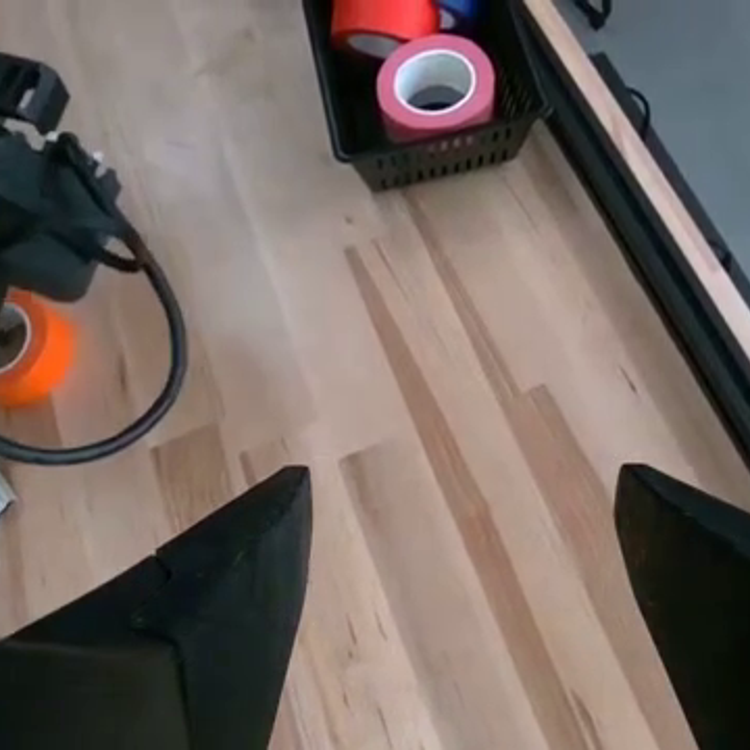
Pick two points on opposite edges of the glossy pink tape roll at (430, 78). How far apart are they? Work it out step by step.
Actual size ≈ 6.2 cm
Edges: (377, 97), (493, 72)
Size in pixels = √((493 - 377)² + (97 - 72)²) = 119 px
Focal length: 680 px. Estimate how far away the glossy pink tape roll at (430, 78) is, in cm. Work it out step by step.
Distance = focal length · actual size / size in pixels = 680 · 6.2 / 119 = 35.4 cm
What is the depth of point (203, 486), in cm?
34.5
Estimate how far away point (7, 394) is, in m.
0.356
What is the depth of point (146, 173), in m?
0.413
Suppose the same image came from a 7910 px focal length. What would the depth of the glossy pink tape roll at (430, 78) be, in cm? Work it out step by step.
Distance = focal length · actual size / size in pixels = 7910 · 6.2 / 119 = 412.1 cm
